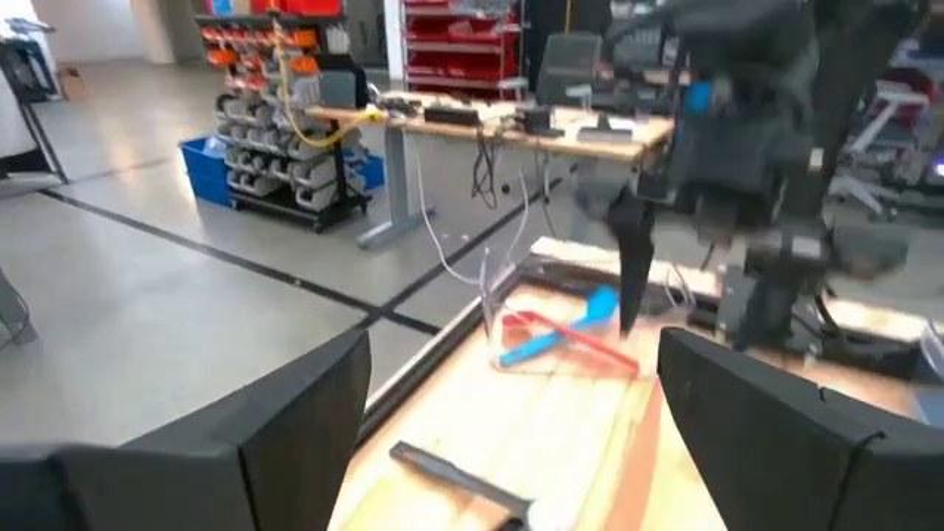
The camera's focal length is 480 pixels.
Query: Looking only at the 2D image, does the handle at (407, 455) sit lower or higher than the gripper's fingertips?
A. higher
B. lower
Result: B
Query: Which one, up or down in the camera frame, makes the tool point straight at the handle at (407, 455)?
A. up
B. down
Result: B
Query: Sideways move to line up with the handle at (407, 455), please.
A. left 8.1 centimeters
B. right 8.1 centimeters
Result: A
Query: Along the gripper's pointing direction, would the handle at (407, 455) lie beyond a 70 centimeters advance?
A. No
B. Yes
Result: A
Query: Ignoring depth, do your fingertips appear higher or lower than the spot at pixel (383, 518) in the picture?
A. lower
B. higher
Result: B
